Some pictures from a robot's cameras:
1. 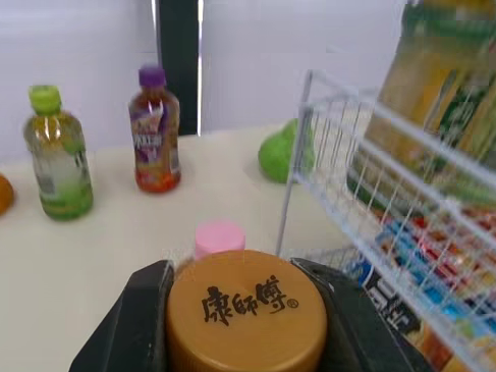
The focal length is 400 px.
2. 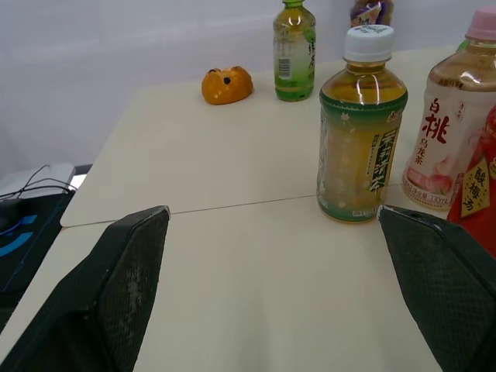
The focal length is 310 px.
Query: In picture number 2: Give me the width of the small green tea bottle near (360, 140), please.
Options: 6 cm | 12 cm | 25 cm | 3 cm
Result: 6 cm
